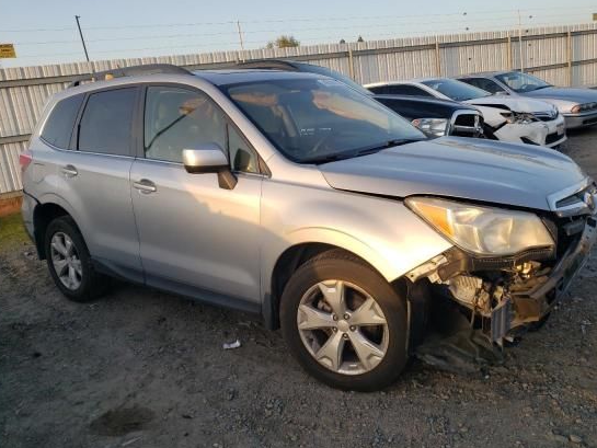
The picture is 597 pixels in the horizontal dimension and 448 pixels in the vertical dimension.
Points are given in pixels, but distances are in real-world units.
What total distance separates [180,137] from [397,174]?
160cm

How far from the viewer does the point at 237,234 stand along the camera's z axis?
11.1 feet

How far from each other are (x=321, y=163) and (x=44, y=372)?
7.77ft

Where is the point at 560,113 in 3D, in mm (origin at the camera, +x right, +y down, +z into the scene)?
(5109, -2159, 10831)

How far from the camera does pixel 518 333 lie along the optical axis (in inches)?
114

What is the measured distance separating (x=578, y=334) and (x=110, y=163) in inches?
136

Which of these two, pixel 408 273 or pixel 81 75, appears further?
pixel 81 75

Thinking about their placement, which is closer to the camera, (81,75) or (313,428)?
(313,428)

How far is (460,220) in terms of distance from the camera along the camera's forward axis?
270 cm

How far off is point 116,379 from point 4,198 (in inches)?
331

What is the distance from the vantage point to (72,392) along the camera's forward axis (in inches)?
137

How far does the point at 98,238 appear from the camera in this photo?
4399 mm

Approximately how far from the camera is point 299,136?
3559 mm

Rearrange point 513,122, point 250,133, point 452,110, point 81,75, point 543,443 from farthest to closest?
point 81,75
point 513,122
point 452,110
point 250,133
point 543,443

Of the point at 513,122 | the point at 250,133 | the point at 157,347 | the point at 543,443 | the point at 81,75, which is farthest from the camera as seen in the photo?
the point at 81,75

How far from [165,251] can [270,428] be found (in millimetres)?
1497

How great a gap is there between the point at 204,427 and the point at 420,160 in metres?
1.93

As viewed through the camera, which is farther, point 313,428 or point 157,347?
point 157,347

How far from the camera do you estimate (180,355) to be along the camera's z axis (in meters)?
3.83

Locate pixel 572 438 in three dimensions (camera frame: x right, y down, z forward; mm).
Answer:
(1273, 998, 2579)

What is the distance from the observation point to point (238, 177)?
338cm

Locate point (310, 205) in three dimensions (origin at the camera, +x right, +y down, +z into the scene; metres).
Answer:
(0.07, -0.10, 3.04)

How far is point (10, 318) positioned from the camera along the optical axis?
4.85 metres
